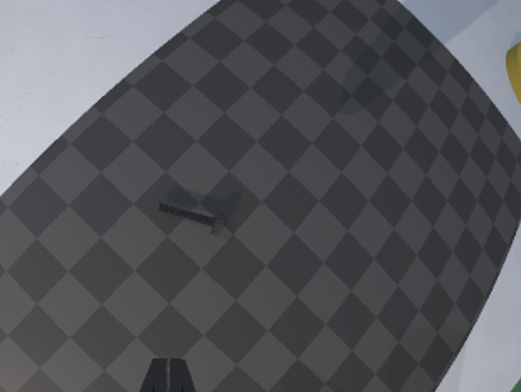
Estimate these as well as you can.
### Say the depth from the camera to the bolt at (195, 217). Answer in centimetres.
18.5 cm.

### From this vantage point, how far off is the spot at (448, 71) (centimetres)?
27.5 cm.

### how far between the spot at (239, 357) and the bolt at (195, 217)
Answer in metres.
0.075 m.

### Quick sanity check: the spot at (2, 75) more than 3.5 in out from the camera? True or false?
True.

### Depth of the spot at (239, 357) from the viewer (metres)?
0.184 m.

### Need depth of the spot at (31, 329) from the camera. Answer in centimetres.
15.6 cm.

